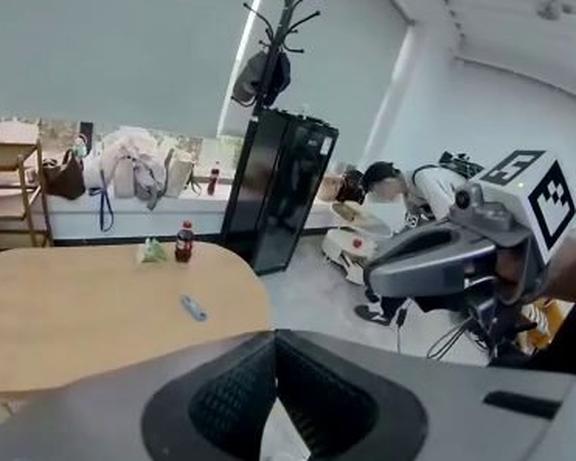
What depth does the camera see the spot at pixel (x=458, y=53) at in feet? It's about 7.5 feet away.
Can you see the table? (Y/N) Y.
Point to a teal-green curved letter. I can't find the teal-green curved letter in this picture.
